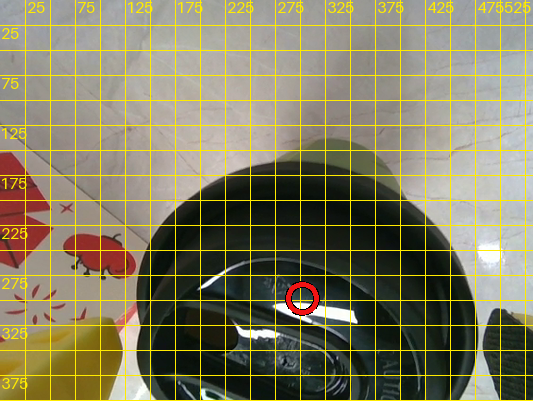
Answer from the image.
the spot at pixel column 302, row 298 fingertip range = 2 cm
